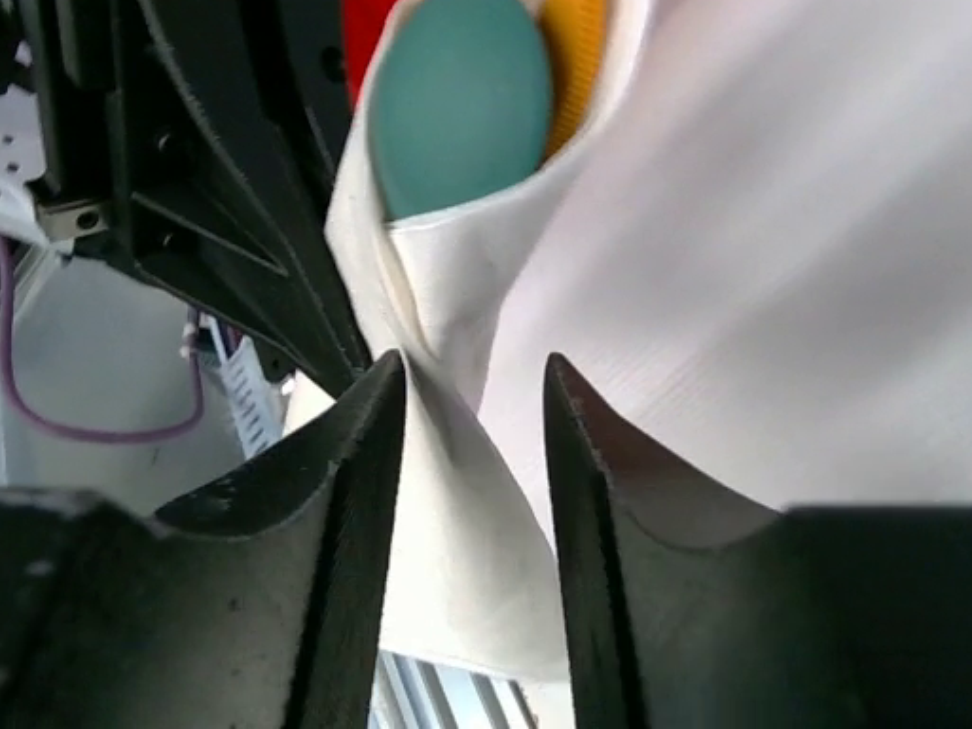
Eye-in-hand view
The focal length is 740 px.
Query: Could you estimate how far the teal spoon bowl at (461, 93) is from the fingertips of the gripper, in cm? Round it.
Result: roughly 6cm
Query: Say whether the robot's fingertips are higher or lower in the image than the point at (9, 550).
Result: Higher
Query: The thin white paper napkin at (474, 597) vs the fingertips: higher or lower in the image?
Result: Lower
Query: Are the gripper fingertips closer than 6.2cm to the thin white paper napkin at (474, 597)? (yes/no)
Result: Yes
